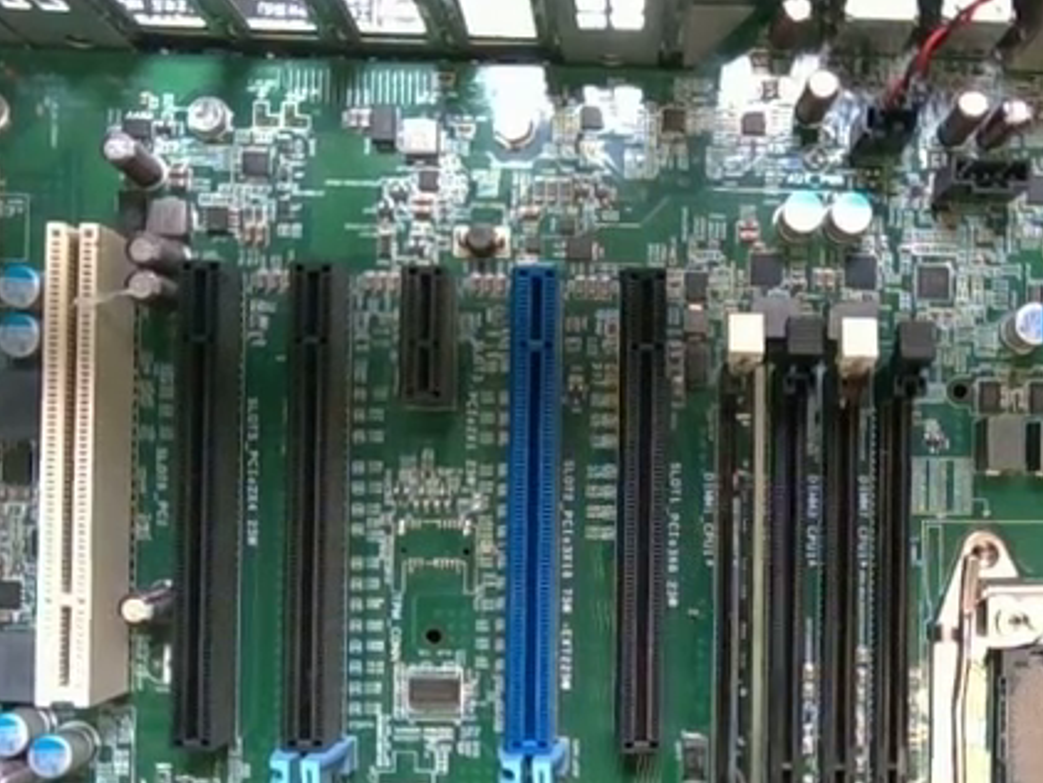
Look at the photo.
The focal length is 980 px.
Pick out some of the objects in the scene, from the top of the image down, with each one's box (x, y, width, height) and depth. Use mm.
white expansion slot: [35, 223, 101, 486]; 172 mm
black expansion slot: [171, 260, 74, 491]; 183 mm
black expansion slot: [282, 265, 67, 486]; 185 mm
black expansion slot: [399, 265, 62, 146]; 182 mm
black expansion slot: [614, 268, 55, 490]; 188 mm

